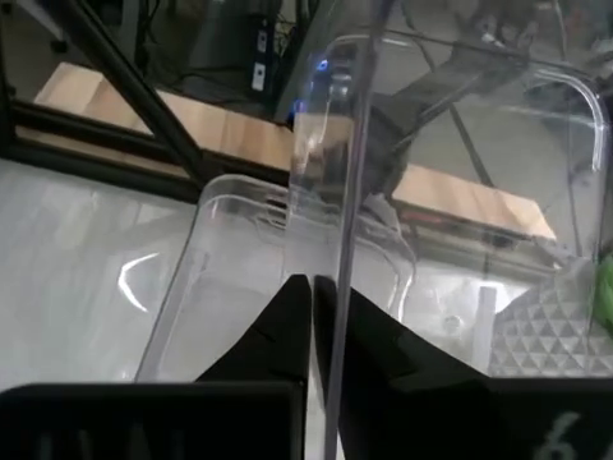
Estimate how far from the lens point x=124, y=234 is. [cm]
I'd say 39.4 centimeters.
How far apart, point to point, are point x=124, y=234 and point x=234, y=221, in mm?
Just about 117 millimeters.
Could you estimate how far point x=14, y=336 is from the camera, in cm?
30.1 centimeters, roughly.
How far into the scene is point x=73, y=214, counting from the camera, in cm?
Point x=73, y=214 sits about 38.6 centimeters away.
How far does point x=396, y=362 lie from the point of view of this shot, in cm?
Around 6.4 centimeters.
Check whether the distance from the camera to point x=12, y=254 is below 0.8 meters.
yes
